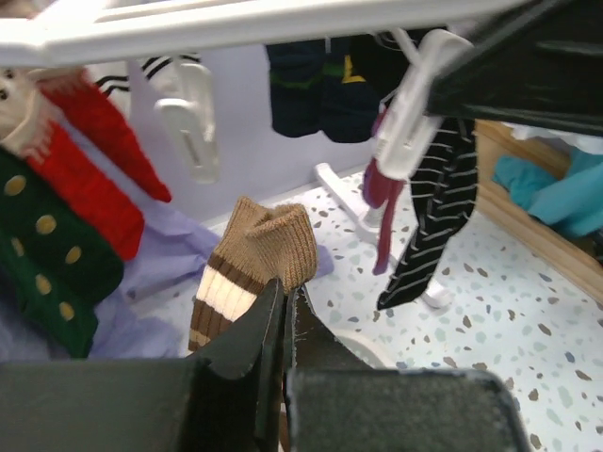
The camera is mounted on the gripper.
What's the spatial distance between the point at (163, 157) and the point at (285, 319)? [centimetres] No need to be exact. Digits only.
53
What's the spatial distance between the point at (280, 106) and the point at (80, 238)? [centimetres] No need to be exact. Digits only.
26
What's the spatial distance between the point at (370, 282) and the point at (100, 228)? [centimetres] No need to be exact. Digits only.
39
